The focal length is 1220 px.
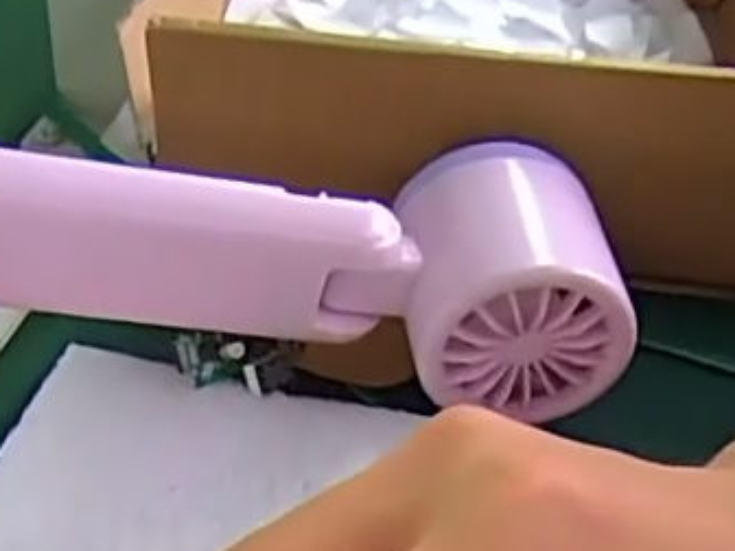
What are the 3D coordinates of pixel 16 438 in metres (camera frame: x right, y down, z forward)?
(-0.085, 0.039, 0.295)

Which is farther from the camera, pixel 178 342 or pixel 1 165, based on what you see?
pixel 178 342

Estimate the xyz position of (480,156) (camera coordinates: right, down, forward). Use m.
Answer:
(0.029, -0.031, 0.318)

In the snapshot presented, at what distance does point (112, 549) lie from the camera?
0.897ft

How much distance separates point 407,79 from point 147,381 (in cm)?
10.4

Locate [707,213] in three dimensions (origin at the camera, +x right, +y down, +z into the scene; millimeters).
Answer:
(96, -18, 349)

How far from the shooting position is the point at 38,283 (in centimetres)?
29.2

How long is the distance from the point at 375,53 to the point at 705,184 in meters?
0.100

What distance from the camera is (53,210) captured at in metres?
0.279

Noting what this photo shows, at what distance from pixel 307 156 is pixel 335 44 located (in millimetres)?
40

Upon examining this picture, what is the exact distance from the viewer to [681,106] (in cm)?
32.9

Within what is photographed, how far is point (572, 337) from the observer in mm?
305

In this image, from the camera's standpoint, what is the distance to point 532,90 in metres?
0.327

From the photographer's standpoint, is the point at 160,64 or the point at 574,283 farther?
the point at 160,64

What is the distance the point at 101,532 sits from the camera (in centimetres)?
27.7

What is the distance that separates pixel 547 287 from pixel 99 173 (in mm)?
109

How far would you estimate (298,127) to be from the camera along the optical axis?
34.2 centimetres

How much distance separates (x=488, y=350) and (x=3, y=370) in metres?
0.129

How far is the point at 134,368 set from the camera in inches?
12.51

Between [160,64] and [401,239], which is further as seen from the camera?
[160,64]

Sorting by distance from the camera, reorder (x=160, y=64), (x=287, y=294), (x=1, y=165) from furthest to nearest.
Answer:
1. (x=160, y=64)
2. (x=287, y=294)
3. (x=1, y=165)

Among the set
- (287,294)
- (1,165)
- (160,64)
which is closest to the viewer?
(1,165)

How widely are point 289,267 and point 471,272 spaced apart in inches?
1.73
